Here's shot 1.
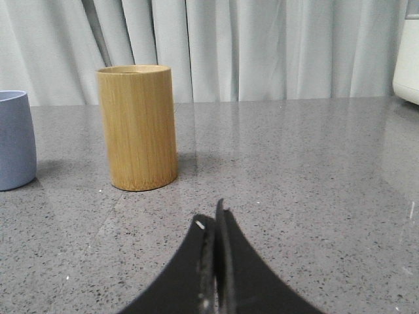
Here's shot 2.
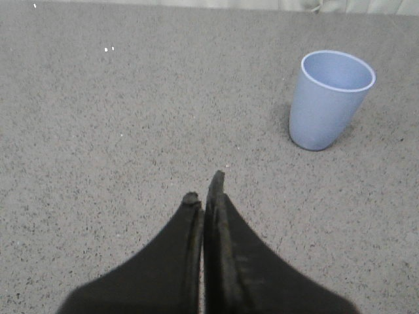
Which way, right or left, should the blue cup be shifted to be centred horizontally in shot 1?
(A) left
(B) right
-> (B) right
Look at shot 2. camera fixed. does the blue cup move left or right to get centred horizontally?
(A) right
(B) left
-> (B) left
